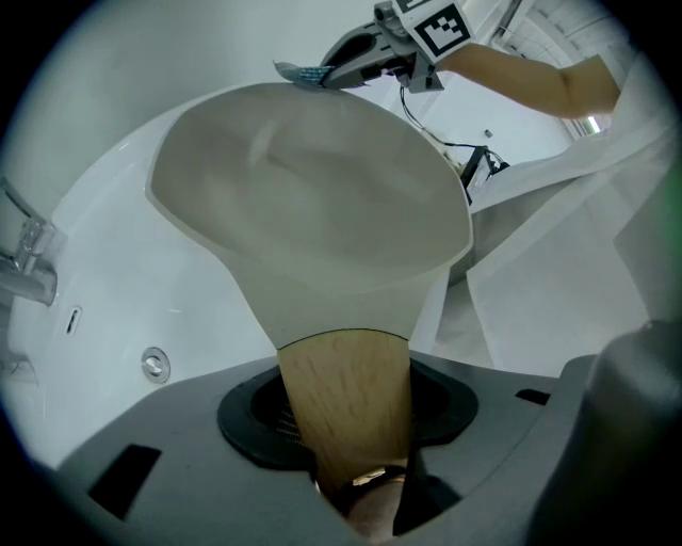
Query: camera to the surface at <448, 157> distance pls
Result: The camera is 1278 millimetres from the surface at <448, 157>.
